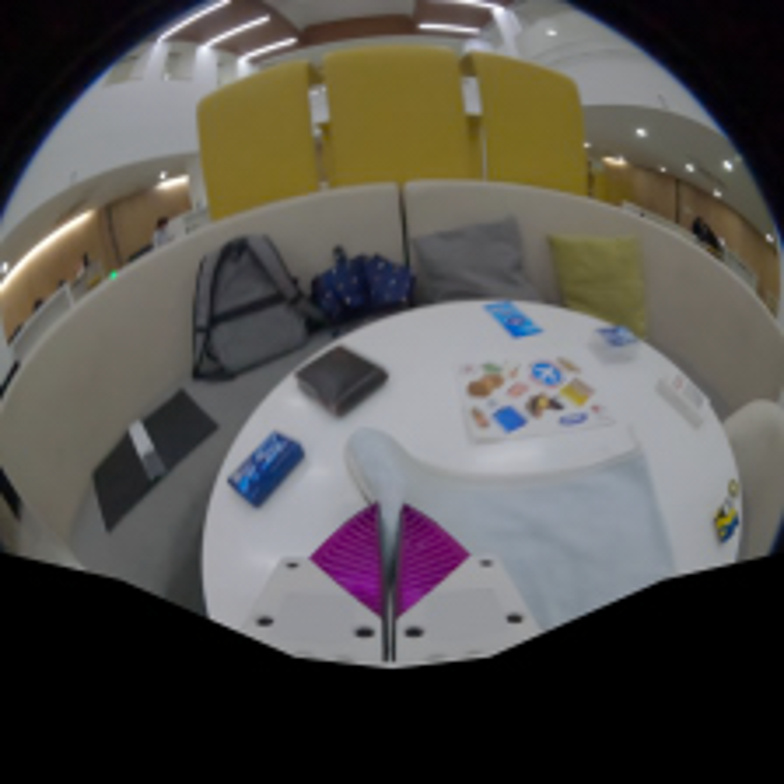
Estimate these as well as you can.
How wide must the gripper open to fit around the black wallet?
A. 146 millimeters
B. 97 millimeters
B
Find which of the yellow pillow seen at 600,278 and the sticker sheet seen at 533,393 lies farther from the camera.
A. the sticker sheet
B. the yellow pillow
B
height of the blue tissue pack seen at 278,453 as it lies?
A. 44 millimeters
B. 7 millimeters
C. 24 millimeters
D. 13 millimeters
C
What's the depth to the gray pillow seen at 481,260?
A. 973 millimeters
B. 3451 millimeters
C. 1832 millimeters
A
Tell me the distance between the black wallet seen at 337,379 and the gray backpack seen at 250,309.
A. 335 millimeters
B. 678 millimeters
B
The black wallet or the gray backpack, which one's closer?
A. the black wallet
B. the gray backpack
A
